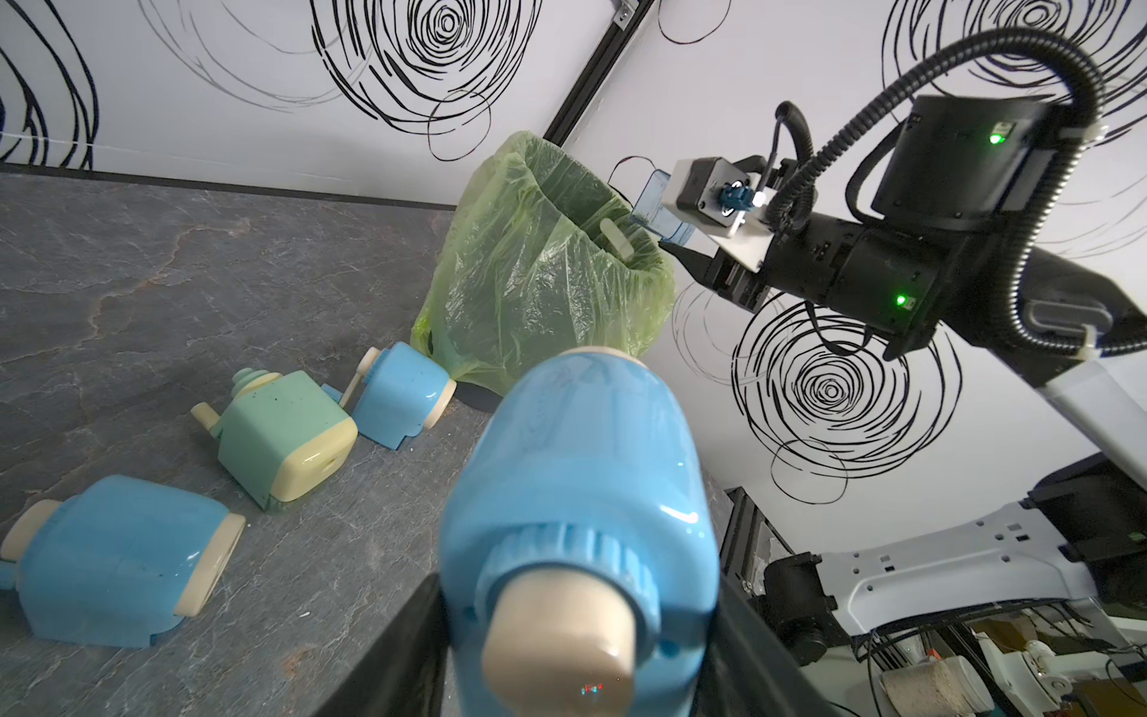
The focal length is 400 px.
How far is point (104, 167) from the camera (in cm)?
39.0
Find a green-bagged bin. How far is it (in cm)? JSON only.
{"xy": [535, 290], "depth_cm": 32.6}
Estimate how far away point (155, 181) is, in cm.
40.7
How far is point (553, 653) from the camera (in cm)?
6.0
